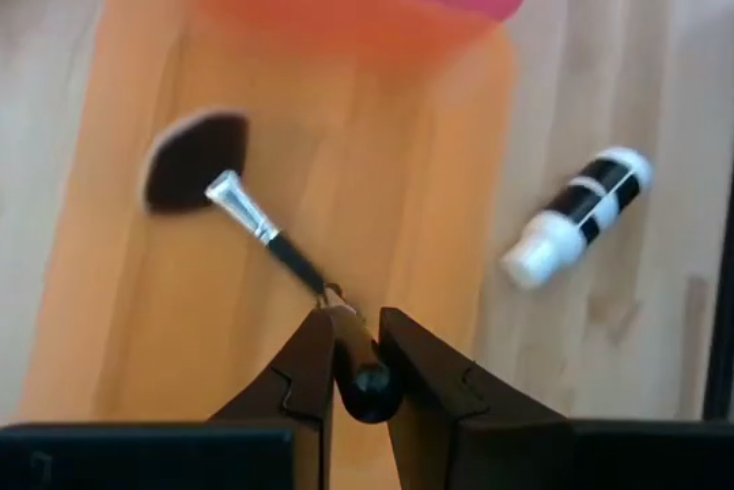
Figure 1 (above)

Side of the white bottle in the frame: right.
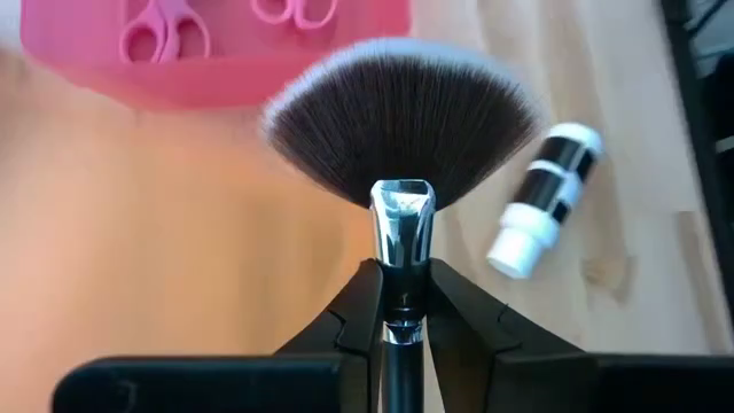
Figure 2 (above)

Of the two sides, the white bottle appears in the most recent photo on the right.
